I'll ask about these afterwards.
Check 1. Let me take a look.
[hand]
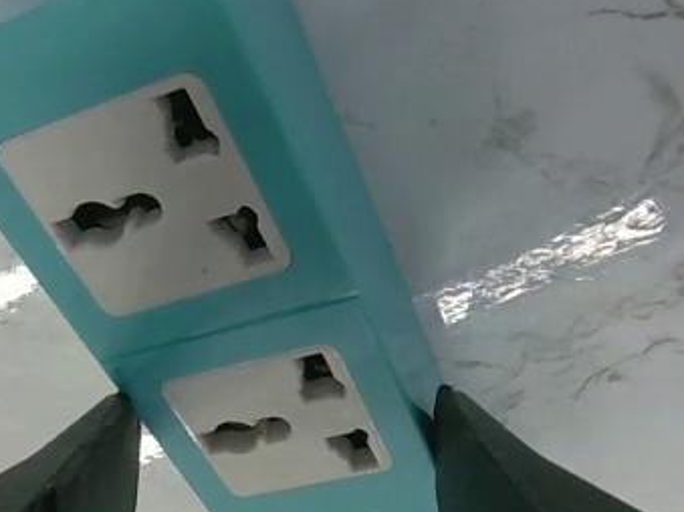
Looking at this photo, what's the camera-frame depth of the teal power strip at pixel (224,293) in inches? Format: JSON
{"value_in": 4.7}
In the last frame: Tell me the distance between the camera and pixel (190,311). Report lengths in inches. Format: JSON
{"value_in": 4.8}
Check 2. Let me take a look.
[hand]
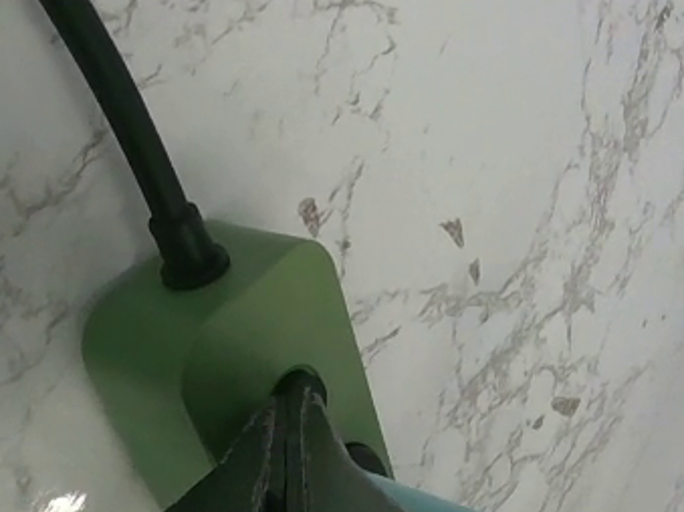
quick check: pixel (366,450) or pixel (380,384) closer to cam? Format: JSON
{"value": "pixel (366,450)"}
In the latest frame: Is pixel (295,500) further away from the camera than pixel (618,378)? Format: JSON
{"value": false}
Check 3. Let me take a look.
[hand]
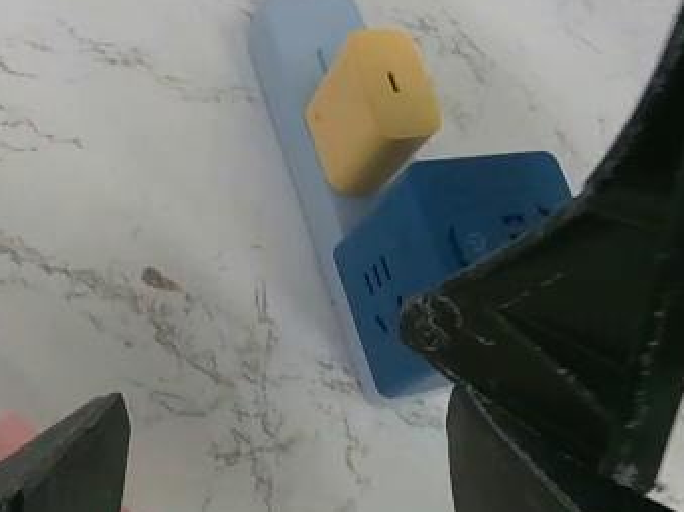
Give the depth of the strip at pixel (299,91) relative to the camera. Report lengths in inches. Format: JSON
{"value_in": 12.7}
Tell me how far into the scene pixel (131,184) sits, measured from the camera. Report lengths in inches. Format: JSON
{"value_in": 11.8}
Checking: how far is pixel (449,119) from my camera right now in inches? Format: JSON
{"value_in": 14.8}
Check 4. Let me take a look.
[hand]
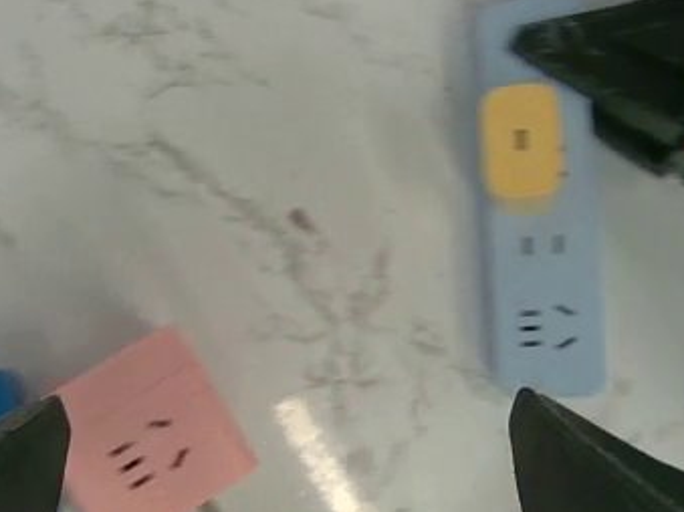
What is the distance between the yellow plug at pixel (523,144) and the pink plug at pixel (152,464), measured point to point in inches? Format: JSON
{"value_in": 7.2}
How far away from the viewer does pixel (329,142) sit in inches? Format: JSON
{"value_in": 14.0}
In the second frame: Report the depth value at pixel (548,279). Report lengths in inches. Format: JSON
{"value_in": 11.5}
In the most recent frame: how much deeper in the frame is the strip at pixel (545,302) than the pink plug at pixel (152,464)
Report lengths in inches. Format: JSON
{"value_in": 3.3}
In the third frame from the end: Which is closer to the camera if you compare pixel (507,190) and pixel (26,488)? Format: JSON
{"value": "pixel (26,488)"}
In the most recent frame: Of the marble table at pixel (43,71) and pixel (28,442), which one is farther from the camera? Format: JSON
{"value": "marble table at pixel (43,71)"}
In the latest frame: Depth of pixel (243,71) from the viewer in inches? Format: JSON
{"value_in": 13.7}
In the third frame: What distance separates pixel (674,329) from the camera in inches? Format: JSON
{"value_in": 5.5}
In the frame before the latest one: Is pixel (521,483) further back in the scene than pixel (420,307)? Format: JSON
{"value": false}
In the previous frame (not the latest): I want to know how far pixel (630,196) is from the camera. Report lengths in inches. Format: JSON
{"value_in": 5.7}
